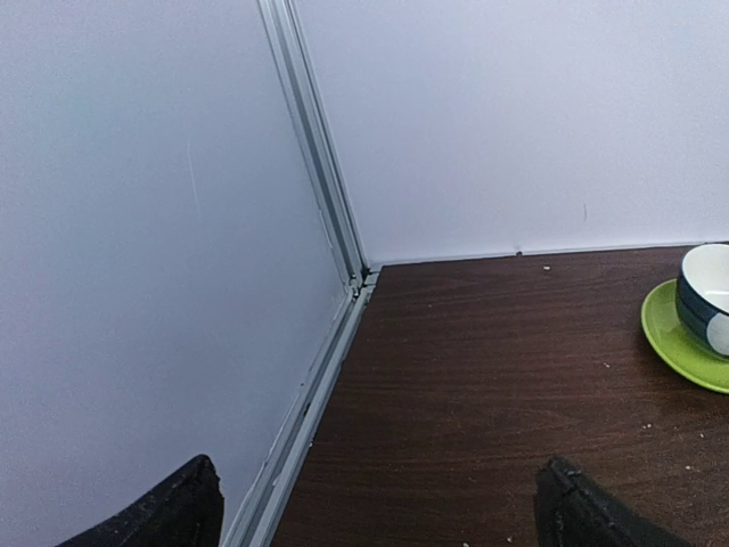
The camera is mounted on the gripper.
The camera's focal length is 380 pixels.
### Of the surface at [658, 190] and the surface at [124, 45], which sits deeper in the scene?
surface at [658, 190]

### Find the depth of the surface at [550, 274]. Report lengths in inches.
15.8

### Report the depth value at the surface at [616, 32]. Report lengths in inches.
11.9

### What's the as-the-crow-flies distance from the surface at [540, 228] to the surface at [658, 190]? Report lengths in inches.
6.6

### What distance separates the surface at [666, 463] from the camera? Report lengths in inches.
7.3

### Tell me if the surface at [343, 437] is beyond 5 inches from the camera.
Yes.

